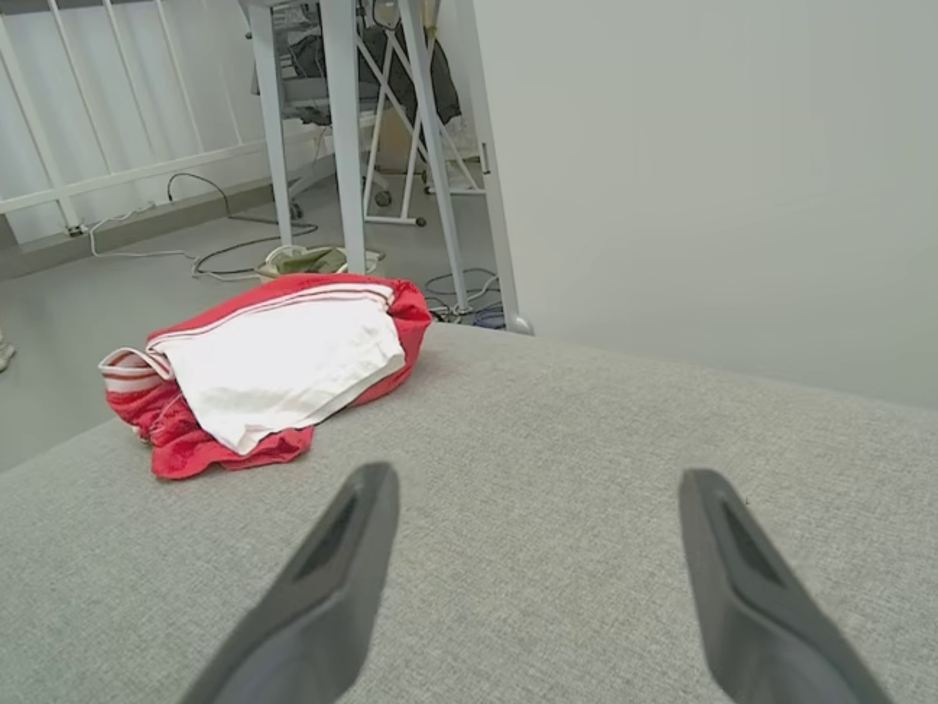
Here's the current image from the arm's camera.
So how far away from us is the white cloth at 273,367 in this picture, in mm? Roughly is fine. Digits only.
436

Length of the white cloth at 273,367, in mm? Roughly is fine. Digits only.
132

